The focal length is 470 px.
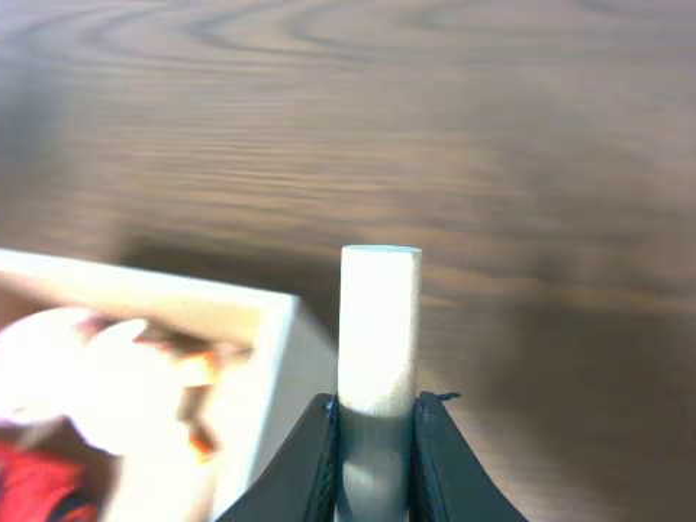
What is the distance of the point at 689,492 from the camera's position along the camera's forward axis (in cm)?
20.7

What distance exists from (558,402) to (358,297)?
19.5 centimetres

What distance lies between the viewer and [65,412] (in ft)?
0.935

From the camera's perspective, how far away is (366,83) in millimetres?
357

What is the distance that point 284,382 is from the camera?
0.183 metres

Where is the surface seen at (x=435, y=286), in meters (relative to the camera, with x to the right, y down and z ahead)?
(0.052, 0.015, 0.276)

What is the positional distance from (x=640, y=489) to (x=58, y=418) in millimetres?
316

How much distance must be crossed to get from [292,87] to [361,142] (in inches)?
3.30

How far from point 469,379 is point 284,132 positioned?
220mm

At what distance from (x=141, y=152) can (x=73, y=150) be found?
0.211 feet

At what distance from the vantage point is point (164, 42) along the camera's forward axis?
42.8cm

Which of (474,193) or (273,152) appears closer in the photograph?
(474,193)

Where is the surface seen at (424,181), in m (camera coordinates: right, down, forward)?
(0.051, -0.052, 0.308)

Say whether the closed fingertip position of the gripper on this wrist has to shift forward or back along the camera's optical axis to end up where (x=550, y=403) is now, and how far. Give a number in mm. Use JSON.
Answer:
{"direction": "forward", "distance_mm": 141}

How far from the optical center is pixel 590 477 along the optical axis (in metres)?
0.218

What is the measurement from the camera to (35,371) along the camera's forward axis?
24.4 cm

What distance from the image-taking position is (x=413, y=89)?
34.6cm

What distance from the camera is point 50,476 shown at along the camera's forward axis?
0.766ft

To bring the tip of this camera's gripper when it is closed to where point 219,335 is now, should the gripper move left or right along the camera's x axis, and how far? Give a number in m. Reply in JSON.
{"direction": "left", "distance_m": 0.075}

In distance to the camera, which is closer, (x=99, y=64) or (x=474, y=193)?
(x=474, y=193)

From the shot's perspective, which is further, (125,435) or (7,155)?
(7,155)

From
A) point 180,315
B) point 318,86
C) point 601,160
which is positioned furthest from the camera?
point 318,86

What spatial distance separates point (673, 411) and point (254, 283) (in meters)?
0.241

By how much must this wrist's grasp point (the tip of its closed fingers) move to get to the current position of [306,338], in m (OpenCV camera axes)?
(-0.022, -0.001, 0.113)

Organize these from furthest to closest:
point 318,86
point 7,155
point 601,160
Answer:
1. point 7,155
2. point 318,86
3. point 601,160

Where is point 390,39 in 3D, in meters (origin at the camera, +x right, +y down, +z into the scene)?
(0.035, -0.177, 0.373)

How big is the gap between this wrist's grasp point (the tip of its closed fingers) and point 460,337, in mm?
175
